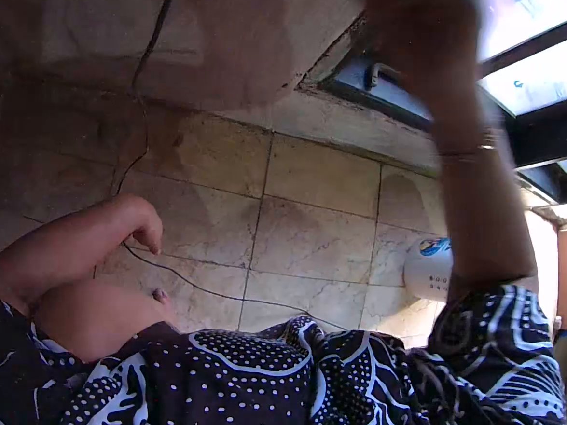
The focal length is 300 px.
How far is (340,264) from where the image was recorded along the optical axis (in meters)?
0.67

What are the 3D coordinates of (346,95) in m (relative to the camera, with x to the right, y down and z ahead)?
(0.109, -0.195, 0.467)

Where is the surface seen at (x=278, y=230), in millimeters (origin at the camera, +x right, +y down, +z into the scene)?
(-11, 38, 625)

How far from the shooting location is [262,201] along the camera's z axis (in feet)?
2.02

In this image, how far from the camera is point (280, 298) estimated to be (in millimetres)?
612

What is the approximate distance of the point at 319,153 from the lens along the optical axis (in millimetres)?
674

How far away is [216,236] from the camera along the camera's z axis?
58.0 centimetres

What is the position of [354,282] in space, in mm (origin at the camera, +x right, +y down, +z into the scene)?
(169, 168, 682)

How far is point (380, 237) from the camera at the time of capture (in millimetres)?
722

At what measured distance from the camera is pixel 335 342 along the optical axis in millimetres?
276

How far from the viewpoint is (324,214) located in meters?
0.67

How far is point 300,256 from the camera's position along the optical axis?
2.083 ft
